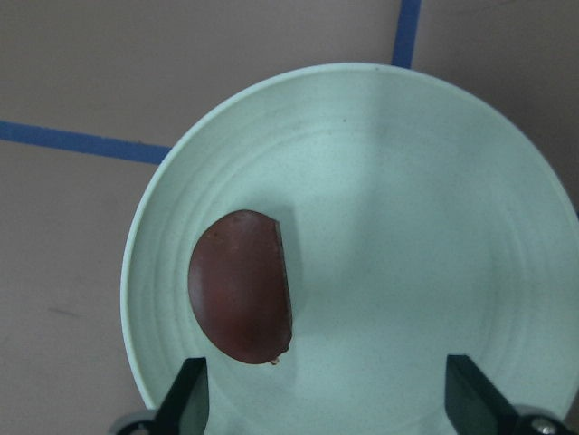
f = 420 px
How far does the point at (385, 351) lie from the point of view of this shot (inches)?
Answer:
7.8 inches.
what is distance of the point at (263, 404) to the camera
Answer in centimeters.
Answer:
19.8 centimeters.
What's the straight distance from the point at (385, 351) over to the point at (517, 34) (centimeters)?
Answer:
16.6 centimeters.
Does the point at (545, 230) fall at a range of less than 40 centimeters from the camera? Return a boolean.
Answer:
True
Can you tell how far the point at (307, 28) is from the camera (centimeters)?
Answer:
20.9 centimeters.
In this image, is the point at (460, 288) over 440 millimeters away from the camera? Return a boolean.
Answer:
False
